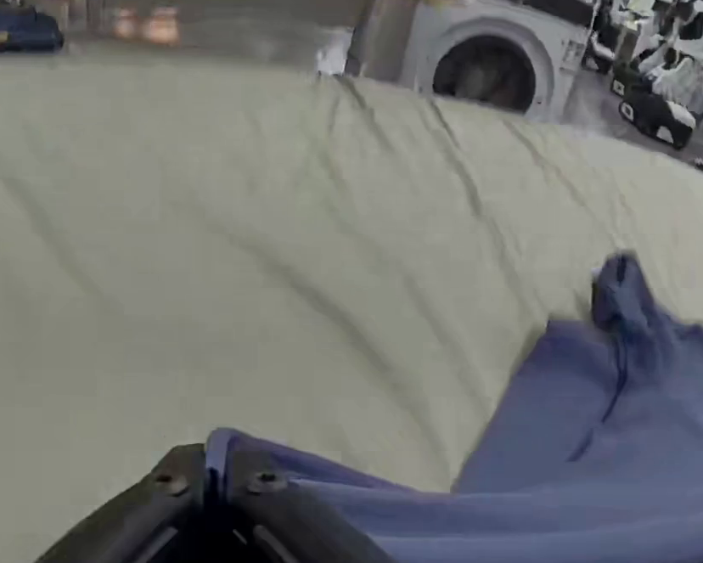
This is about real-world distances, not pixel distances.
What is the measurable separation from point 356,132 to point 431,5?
0.87 metres

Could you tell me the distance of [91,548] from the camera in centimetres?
6.6

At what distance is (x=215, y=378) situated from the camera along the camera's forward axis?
29.5cm

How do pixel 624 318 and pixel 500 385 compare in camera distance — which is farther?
pixel 624 318

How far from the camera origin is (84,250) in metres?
0.33

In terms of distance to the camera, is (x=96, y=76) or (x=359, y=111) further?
(x=359, y=111)

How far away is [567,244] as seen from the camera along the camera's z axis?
569 mm

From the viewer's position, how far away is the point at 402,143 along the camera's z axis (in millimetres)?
659

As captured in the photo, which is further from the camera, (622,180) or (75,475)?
(622,180)

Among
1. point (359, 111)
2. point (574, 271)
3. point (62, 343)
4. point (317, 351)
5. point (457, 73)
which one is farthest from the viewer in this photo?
point (457, 73)

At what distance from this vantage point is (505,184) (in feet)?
2.11

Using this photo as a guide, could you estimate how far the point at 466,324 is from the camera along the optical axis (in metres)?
0.41

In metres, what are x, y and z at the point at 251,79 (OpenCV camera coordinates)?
(-0.148, -0.323, 0.715)

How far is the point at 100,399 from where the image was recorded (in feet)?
0.83

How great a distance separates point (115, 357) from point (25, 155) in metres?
0.28

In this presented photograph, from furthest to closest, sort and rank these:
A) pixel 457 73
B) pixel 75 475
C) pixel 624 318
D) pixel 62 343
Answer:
pixel 457 73 > pixel 624 318 > pixel 62 343 > pixel 75 475

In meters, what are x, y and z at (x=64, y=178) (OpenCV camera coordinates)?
(-0.266, -0.096, 0.390)

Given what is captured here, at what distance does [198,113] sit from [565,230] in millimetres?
492

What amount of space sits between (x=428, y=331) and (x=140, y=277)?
8.97 inches

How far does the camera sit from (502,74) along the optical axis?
56.70 inches

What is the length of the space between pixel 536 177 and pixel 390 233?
0.35 m

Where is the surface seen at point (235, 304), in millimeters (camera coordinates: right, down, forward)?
(-84, 17, 346)

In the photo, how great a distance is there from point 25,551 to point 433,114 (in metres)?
0.80
